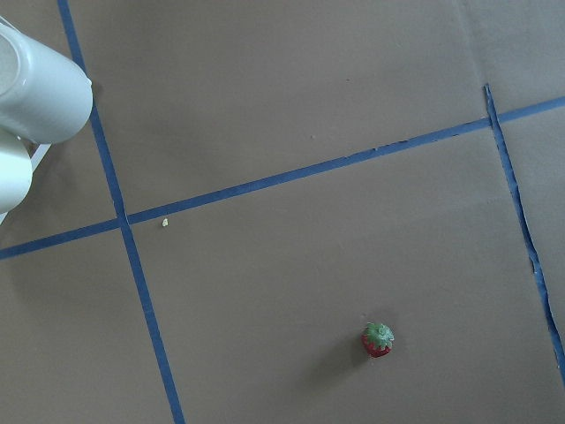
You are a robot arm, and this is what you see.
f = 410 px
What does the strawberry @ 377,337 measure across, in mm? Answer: I'd put it at 29 millimeters.
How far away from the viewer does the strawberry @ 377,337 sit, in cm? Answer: It's roughly 39.3 centimeters from the lens.
